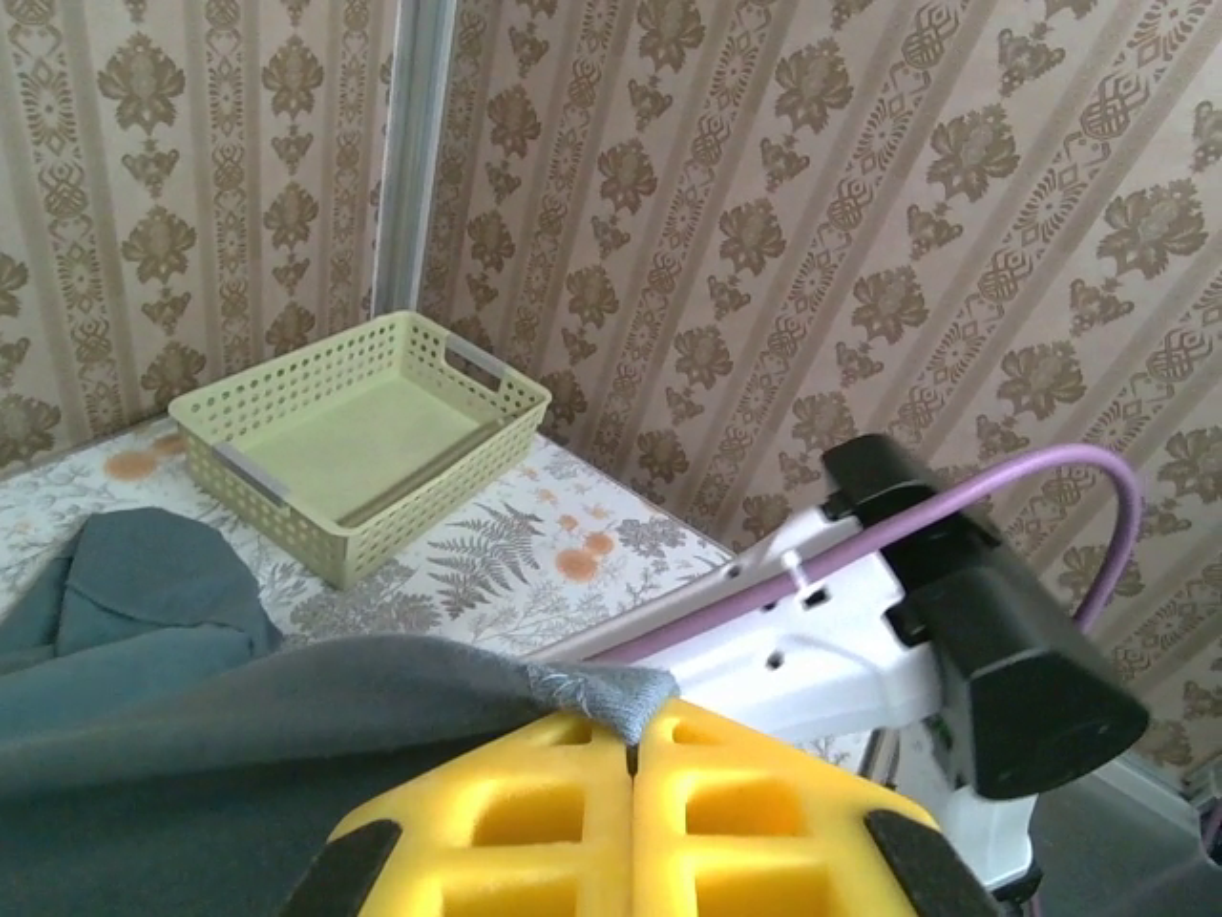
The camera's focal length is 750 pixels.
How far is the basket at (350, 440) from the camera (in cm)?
76.8
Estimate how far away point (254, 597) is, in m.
0.559
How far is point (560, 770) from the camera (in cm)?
7.2
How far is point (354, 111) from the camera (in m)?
0.755
